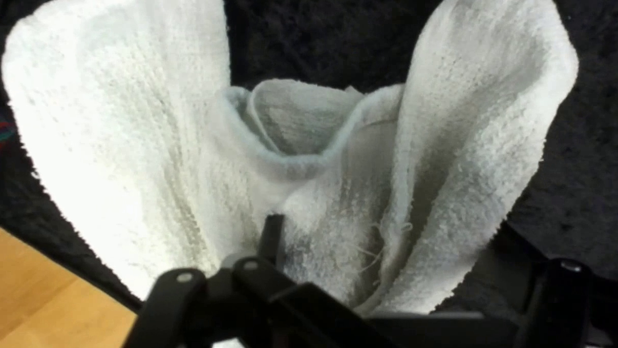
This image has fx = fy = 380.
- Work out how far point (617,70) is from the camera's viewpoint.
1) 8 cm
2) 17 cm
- 2
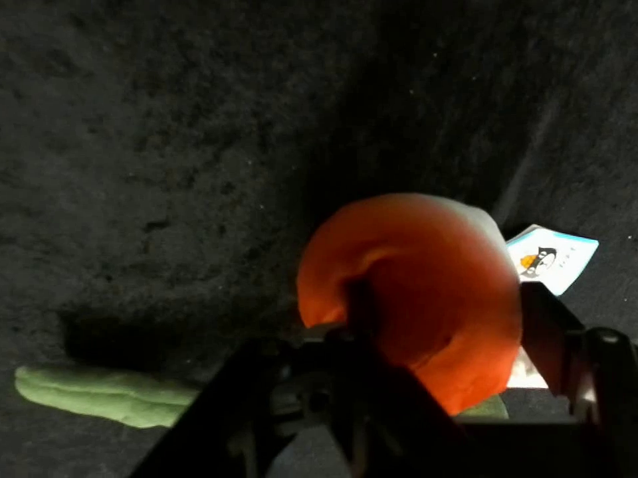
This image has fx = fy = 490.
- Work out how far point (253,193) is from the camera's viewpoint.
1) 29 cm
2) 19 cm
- 2
